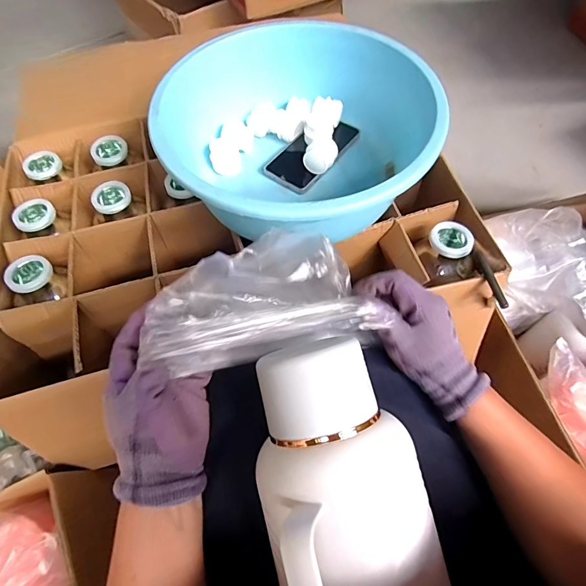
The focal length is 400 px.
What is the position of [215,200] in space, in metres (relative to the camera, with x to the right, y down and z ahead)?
(-0.082, -0.098, 0.422)

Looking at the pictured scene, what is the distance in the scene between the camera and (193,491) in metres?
0.301

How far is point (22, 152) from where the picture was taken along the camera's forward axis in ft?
2.206

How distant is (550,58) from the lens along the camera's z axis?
1.563 metres

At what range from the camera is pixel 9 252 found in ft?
1.859

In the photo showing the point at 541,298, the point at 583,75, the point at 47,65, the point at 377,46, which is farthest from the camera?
the point at 583,75

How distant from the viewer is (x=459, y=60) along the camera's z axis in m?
1.622

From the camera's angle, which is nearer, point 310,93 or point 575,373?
point 575,373

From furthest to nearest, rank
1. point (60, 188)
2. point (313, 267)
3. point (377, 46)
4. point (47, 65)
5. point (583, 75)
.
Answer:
point (583, 75) > point (47, 65) > point (60, 188) > point (377, 46) > point (313, 267)

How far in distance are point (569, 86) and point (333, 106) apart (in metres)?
1.323

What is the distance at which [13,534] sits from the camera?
48.6 cm

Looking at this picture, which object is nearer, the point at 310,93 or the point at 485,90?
the point at 310,93

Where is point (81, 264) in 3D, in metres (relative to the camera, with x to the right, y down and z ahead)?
(-0.313, -0.043, 0.590)

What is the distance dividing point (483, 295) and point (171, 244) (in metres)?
0.460

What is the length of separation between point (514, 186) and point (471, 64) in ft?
2.387

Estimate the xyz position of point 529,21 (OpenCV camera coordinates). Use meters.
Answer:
(0.967, -1.109, 1.629)

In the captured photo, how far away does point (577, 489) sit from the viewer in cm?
32.2

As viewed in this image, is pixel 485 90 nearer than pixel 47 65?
No

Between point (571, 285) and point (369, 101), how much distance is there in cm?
44.3

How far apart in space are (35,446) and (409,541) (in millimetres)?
476

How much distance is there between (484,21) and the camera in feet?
5.306

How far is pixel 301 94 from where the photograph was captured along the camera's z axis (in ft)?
2.097

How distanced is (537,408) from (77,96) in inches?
37.90
